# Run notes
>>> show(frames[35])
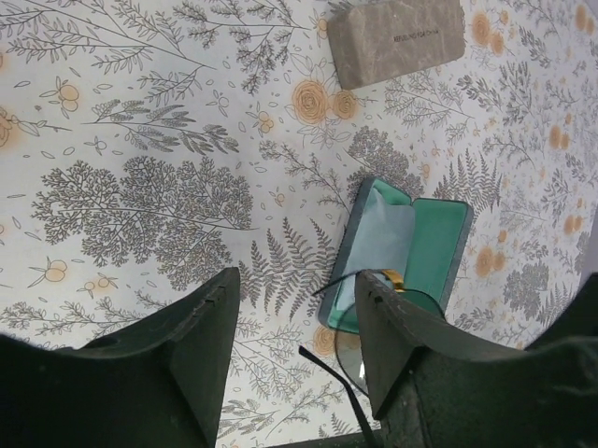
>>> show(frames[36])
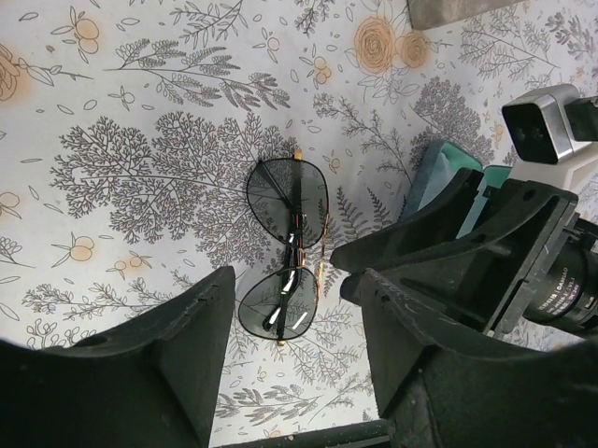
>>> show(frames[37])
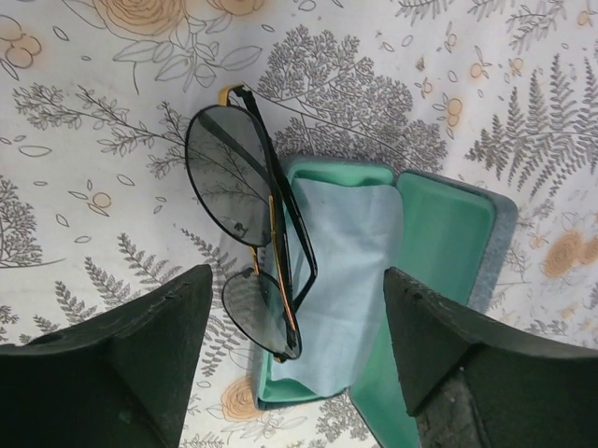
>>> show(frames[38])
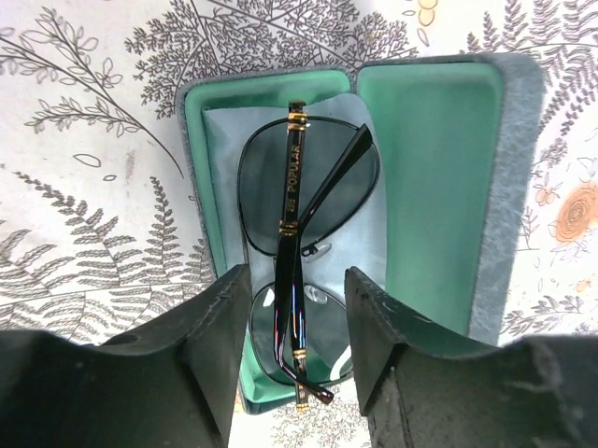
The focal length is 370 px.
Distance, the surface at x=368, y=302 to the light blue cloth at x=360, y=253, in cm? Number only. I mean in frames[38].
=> 6.2
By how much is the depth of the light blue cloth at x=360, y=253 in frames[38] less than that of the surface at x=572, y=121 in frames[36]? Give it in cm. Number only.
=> 3.7
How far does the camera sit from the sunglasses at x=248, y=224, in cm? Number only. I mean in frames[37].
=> 19.9
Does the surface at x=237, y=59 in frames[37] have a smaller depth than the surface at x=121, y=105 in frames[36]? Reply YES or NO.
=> YES
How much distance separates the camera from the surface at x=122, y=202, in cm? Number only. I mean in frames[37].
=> 17.1
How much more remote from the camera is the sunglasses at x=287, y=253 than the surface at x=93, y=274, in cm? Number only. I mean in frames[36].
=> 6.2
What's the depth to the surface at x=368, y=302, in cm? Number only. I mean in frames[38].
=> 10.3
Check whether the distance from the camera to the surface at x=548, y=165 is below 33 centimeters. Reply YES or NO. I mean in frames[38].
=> YES
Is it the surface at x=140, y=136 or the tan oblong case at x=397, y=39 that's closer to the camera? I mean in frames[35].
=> surface at x=140, y=136
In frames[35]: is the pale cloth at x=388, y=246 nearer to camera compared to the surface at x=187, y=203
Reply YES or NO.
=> NO
